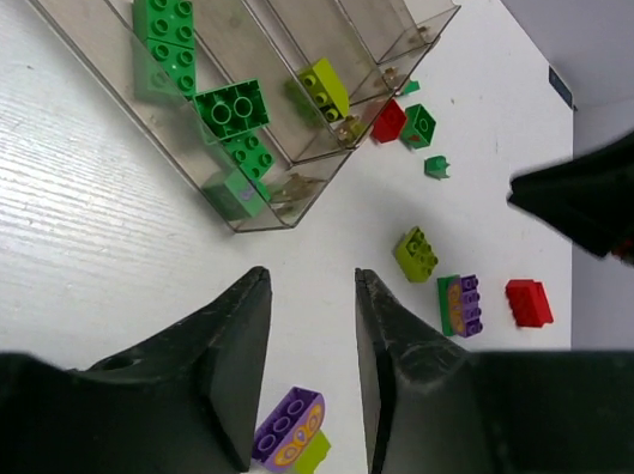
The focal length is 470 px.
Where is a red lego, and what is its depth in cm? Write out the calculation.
Position in the image: (525, 293)
Edges: (511, 309), (546, 297)
Span in pixels = √((546 − 511)² + (309 − 297)²) = 37 px
Physical span ≈ 4.7 cm
Distance from the camera = focal length × physical span / span in pixels = 470 × 4.7 / 37 = 59.7 cm
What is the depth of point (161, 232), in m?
0.30
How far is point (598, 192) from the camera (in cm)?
31.4
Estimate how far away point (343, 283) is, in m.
0.41
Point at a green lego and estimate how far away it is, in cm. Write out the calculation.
Position in the image: (418, 128)
Edges: (414, 148), (422, 105)
Span in pixels = √((422 − 414)² + (148 − 105)²) = 44 px
Physical span ≈ 4.4 cm
Distance from the camera = focal length × physical span / span in pixels = 470 × 4.4 / 44 = 47.0 cm
